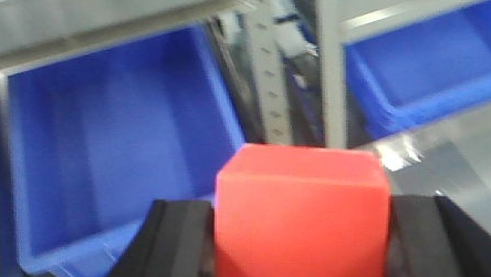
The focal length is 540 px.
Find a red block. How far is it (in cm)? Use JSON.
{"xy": [302, 213], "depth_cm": 10.3}
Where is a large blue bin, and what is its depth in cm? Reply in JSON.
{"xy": [127, 126], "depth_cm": 106.6}
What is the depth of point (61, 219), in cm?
96.6
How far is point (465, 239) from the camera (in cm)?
9.1
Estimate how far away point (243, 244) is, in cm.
10.4
